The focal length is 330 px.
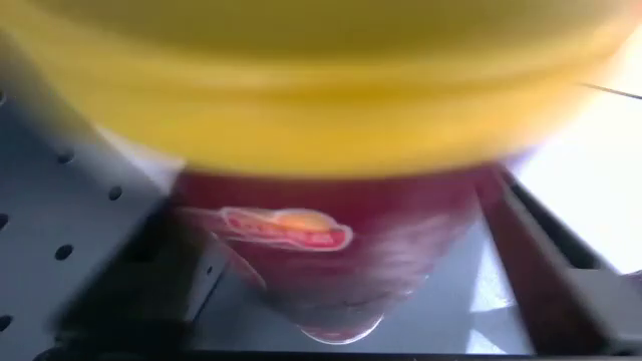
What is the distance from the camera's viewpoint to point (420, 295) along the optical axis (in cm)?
20.1

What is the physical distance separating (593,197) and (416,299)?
159 mm

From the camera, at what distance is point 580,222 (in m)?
0.23

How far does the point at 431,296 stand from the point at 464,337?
0.03 metres

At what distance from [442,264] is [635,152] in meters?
0.20

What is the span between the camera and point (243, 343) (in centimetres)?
18.2

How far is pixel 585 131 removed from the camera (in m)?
0.27

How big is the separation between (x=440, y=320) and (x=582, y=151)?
0.19 metres

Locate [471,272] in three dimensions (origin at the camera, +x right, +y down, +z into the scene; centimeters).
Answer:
(9.7, 5.6, 20.8)

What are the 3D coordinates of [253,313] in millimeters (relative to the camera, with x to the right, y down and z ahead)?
(-38, 74, 189)

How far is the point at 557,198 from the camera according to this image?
238 mm

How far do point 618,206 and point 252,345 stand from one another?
26.9 centimetres

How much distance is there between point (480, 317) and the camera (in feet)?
0.63

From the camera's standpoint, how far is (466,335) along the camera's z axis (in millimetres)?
187

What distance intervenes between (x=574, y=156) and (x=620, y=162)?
0.03 m

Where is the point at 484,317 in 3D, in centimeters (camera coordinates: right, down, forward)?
(9.8, 7.9, 19.3)

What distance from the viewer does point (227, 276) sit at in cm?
19.9

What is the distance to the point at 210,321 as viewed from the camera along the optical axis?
0.19 metres
